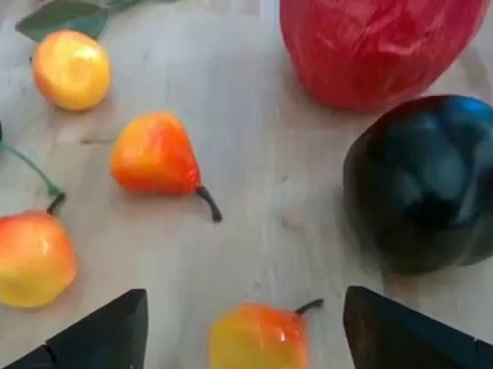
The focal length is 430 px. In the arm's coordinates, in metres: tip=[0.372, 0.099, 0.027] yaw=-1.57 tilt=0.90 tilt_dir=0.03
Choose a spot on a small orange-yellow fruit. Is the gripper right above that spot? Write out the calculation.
Small orange-yellow fruit: pixel (257, 359)
Spot straight below the gripper: (254, 327)
Gap right in the image: about 0.001 m
Gap up in the image: about -0.008 m
Image right, in the arm's axes = (cos(yaw), sin(yaw)) = (cos(-1.57), sin(-1.57)) = (0.001, -1.000)
Image up, in the arm's axes = (-sin(yaw), cos(yaw)) = (1.000, 0.001)
Move = gap right * image right + gap up * image up = 0.001 * (0.001, -1.000) + (-0.008) * (1.000, 0.001) = (-0.008, -0.001) m
Goal = tip + move = (0.372, 0.099) + (-0.008, -0.001) = (0.364, 0.098) m
Distance to move = sqrt((-0.008)^2 + (-0.001)^2) = 0.008 m
Lined up (within 0.02 m)? 0.008 < 0.02, so yes
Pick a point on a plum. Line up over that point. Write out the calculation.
Plum: pixel (440, 180)
Spot straight below the gripper: (254, 327)
Gap right in the image: about 0.055 m
Gap up in the image: about 0.038 m
Image right, in the arm's axes = (cos(yaw), sin(yaw)) = (cos(-1.57), sin(-1.57)) = (0.001, -1.000)
Image up, in the arm's axes = (-sin(yaw), cos(yaw)) = (1.000, 0.001)
Move = gap right * image right + gap up * image up = 0.055 * (0.001, -1.000) + 0.038 * (1.000, 0.001) = (0.038, -0.055) m
Goal = tip + move = (0.372, 0.099) + (0.038, -0.055) = (0.410, 0.044) m
Distance to move = sqrt(0.038^2 + (-0.055)^2) = 0.067 m
Lined up before moving (within 0.02 m)? 0.067 >= 0.02, so no
